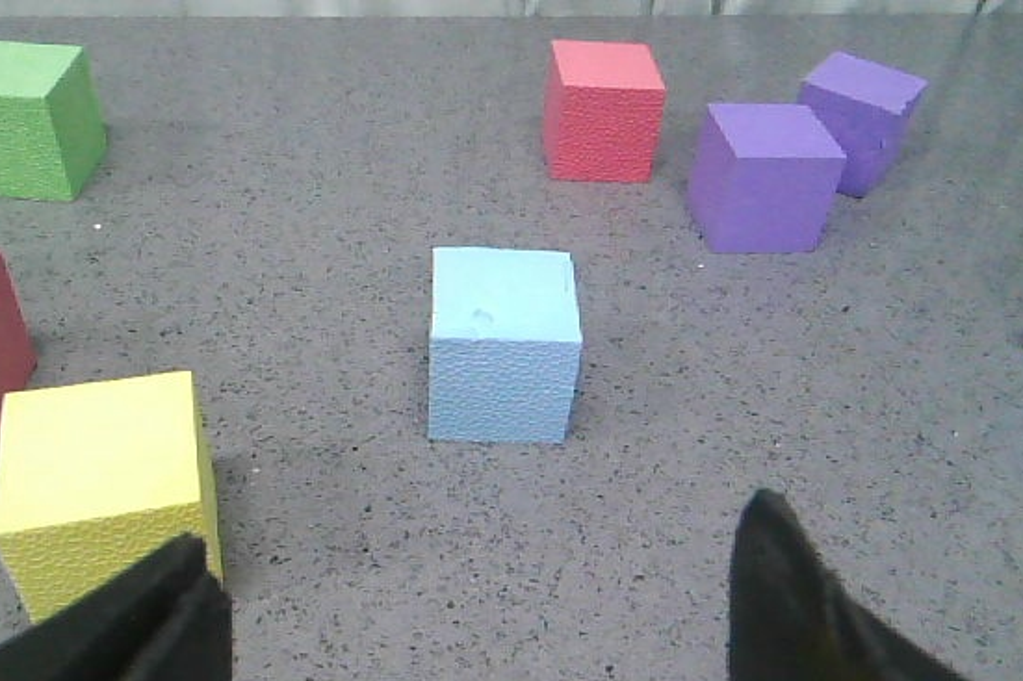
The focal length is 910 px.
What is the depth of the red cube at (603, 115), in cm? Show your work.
True span ≈ 8.1 cm
Opposite edges: (600, 181), (608, 44)
Span in pixels = √((608 - 600)² + (181 - 44)²) = 137 px
Distance from the camera = focal length · true span / span in pixels = 910 · 8.1 / 137 = 53.8 cm
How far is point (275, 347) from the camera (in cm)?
42.6
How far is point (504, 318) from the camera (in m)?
0.361
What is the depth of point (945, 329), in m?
0.475
